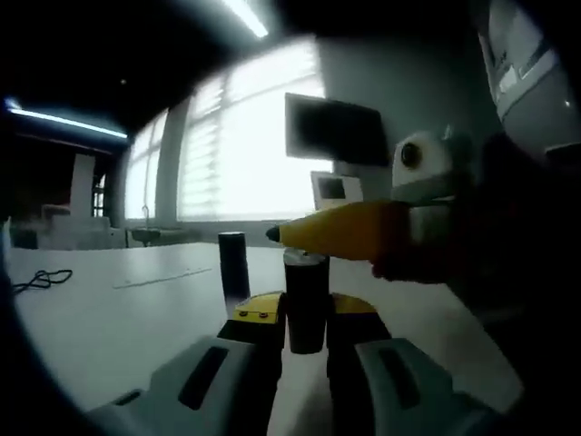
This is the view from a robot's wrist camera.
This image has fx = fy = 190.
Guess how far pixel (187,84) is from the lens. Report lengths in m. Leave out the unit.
2.08
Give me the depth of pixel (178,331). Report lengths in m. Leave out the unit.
0.17
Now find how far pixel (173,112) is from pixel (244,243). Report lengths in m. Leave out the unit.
3.00
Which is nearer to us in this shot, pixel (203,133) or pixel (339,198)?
pixel (339,198)
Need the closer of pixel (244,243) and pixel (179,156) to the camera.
pixel (244,243)
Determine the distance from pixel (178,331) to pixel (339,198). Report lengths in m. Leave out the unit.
0.95
